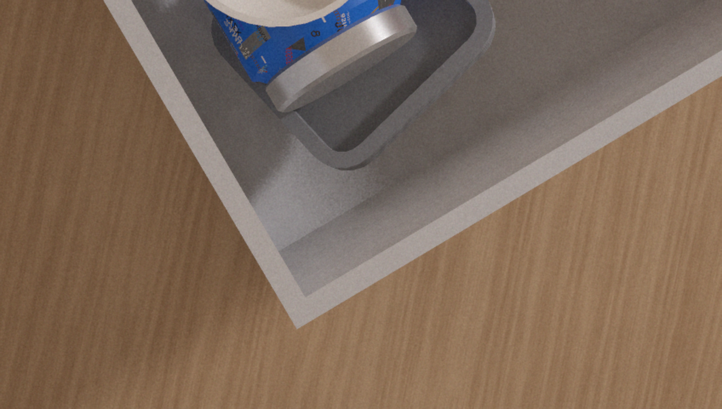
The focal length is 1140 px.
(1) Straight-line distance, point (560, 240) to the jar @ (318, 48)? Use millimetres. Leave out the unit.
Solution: 218
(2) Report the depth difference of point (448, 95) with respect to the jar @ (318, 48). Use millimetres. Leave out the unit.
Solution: 135
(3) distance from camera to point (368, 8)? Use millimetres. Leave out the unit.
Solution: 503
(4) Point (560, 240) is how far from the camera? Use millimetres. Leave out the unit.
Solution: 648
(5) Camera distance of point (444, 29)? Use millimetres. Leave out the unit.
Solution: 566
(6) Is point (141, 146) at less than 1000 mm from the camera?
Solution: Yes.
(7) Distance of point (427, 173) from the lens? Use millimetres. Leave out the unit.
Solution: 584
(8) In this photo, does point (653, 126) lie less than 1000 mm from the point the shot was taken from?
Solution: Yes.
